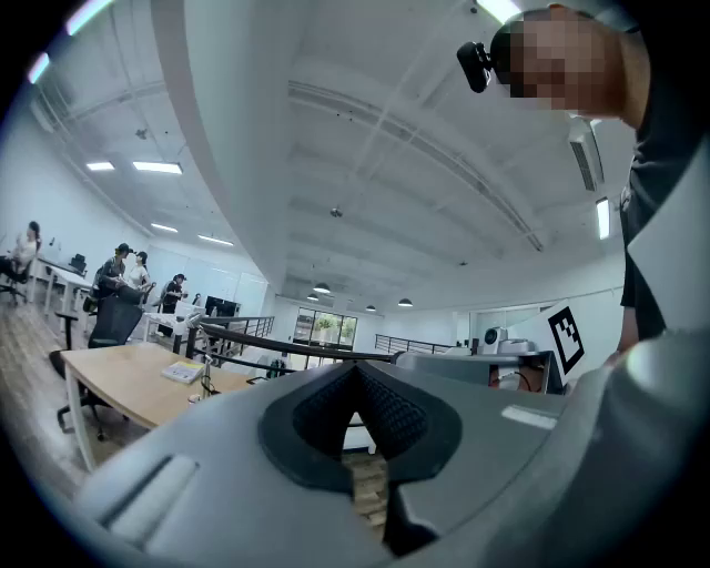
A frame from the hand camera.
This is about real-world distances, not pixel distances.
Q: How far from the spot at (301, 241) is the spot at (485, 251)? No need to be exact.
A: 558 centimeters
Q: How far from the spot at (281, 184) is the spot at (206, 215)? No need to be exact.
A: 376 centimeters
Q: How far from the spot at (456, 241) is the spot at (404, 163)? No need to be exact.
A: 268 centimeters
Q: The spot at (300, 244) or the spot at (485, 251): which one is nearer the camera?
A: The spot at (485, 251)
